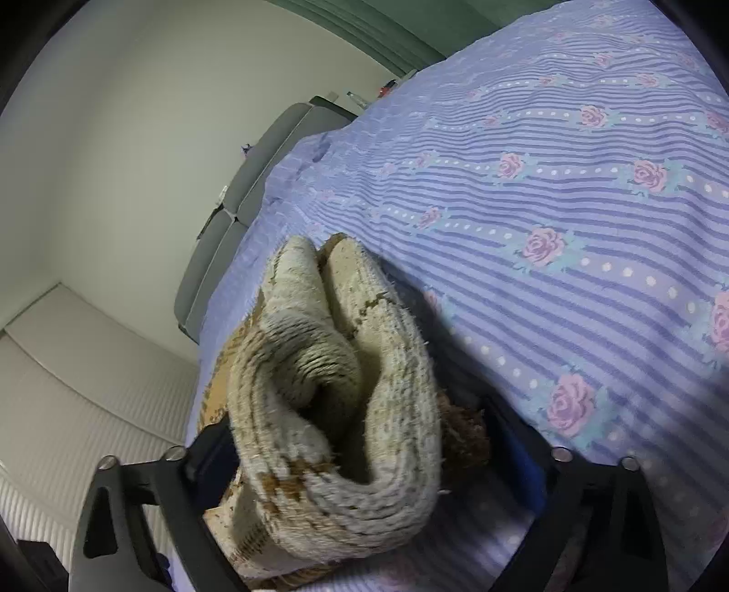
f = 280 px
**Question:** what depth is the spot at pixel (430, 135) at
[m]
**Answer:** That's 0.216 m.

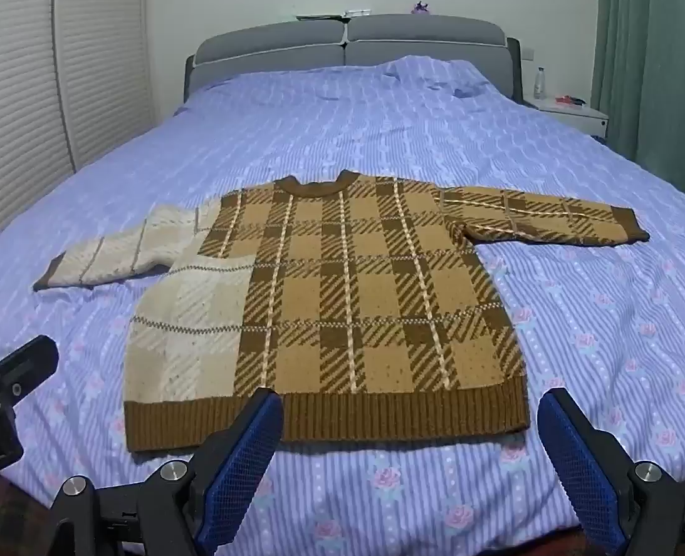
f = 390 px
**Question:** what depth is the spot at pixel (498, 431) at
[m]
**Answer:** That's 0.252 m.

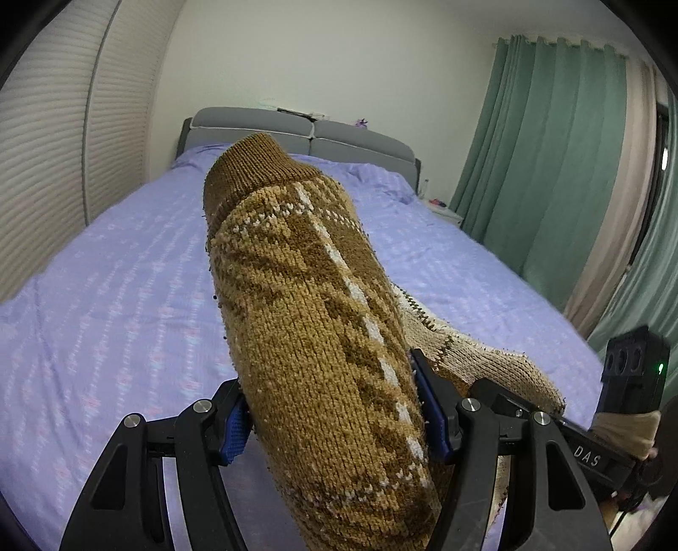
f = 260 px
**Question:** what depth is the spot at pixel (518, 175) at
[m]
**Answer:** That's 1.529 m.

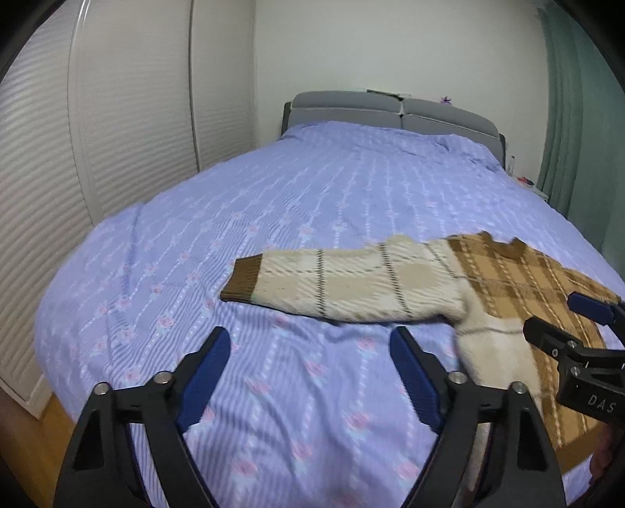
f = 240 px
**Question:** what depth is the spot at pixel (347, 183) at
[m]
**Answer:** That's 0.580 m.

